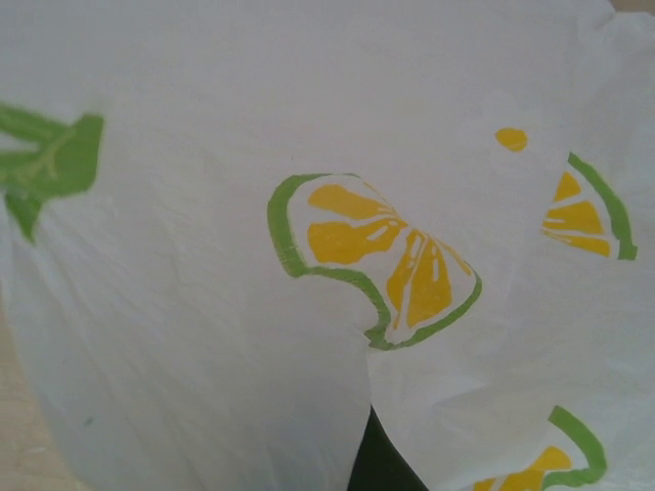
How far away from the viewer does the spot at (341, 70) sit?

Looking through the camera, the spot at (341, 70) is about 28.3 cm away.

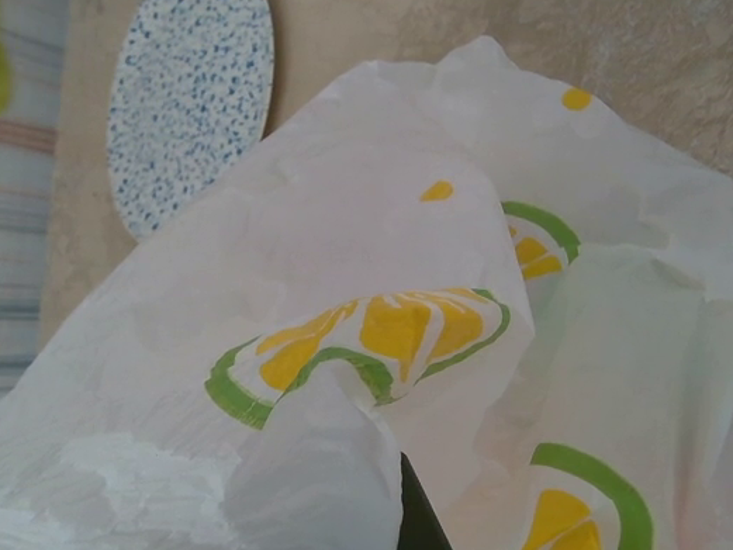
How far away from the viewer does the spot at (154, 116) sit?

Looking through the camera, the spot at (154, 116) is about 51.2 cm away.

